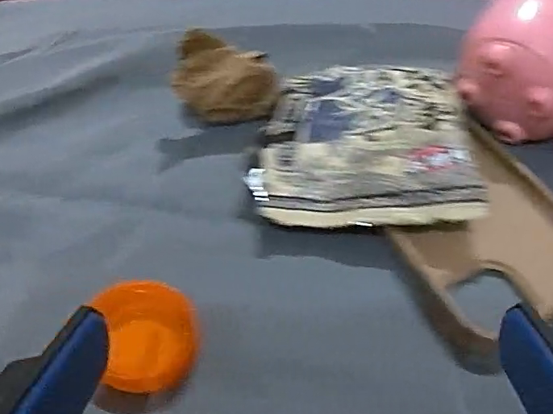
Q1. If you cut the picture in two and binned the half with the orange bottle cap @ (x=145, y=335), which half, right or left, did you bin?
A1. left

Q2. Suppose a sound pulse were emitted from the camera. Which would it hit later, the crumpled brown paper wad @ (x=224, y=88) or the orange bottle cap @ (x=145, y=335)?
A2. the crumpled brown paper wad

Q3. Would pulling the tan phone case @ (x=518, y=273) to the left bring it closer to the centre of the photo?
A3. yes

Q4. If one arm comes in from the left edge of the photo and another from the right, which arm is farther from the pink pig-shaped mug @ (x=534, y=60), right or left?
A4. left

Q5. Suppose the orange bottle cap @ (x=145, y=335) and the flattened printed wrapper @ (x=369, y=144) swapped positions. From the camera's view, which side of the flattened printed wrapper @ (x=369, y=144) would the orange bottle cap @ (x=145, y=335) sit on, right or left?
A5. right

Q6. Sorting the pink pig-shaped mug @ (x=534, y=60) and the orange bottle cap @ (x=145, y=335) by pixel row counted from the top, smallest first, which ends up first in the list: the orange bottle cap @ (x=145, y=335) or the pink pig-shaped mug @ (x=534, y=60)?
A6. the pink pig-shaped mug

